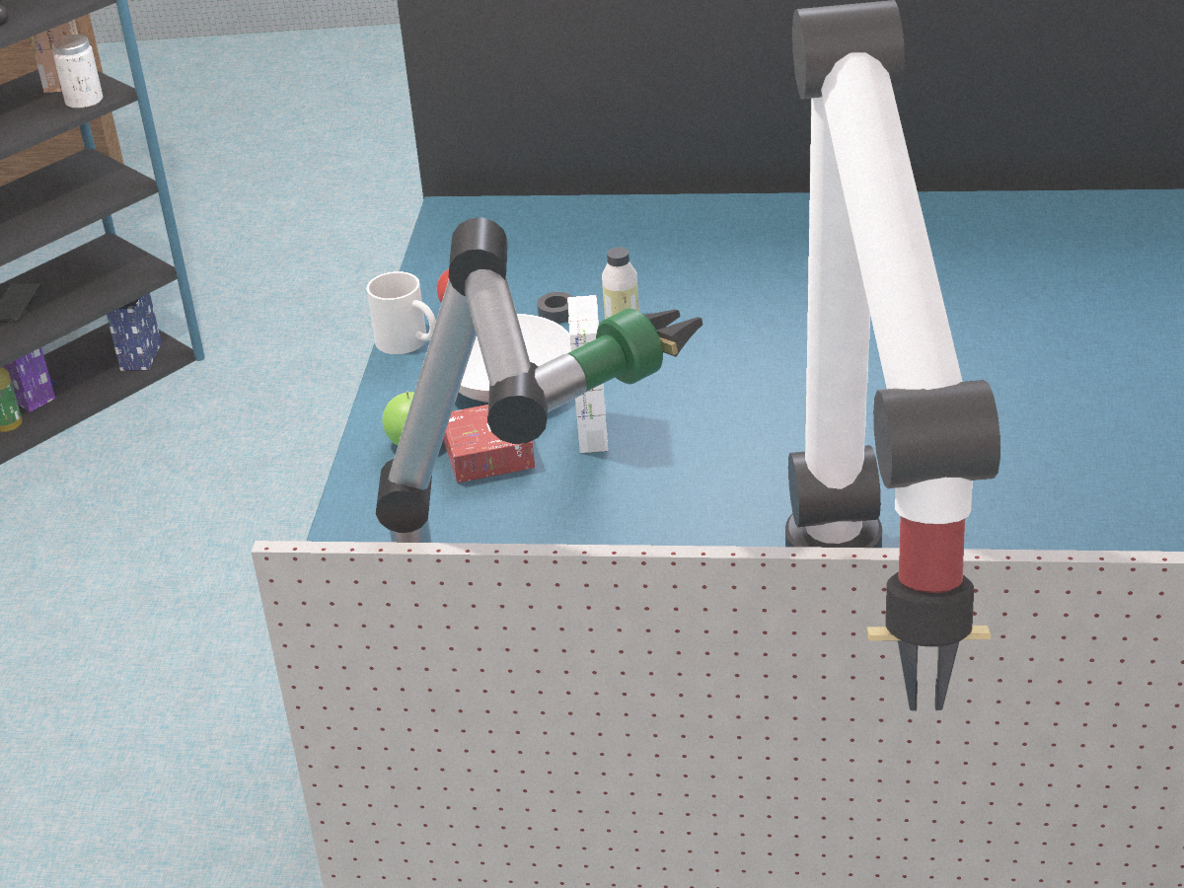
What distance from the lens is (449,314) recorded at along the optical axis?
2.092 meters

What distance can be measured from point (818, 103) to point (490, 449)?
735mm

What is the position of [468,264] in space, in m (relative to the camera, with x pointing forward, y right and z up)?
(2.041, -0.126, 0.183)

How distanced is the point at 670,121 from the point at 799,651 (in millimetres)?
1069

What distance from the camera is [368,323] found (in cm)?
441.9

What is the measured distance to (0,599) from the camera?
3722mm

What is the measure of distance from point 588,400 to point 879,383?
0.401 metres

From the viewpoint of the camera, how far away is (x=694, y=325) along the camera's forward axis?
2.091 meters

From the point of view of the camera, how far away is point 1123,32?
9.379 ft

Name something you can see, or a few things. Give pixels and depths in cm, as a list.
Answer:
- bottle (619,282): 269.7 cm
- mug (399,313): 270.1 cm

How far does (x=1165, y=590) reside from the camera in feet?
6.981

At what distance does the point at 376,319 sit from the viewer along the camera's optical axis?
271.8 cm

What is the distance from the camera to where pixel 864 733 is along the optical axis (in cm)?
229.6

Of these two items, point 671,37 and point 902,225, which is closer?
point 902,225

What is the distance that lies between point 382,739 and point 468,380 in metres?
0.527

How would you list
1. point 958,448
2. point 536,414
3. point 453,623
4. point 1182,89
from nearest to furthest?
point 958,448, point 536,414, point 453,623, point 1182,89

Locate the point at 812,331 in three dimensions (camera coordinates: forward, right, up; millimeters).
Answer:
(2108, 233, 119)

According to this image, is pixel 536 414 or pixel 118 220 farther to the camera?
pixel 118 220
